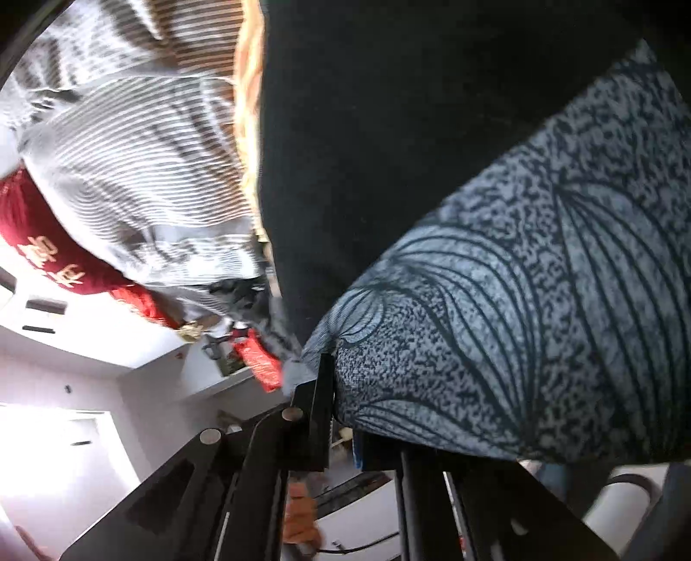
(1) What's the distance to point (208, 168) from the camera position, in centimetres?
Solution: It's 42.8 centimetres away.
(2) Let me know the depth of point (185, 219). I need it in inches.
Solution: It's 21.2 inches away.
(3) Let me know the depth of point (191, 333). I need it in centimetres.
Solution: Roughly 121.5 centimetres from the viewpoint.
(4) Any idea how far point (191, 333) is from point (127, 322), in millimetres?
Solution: The distance is about 532 millimetres.
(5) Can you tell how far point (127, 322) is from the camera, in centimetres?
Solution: About 123.3 centimetres from the camera.
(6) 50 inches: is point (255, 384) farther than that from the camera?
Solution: Yes.
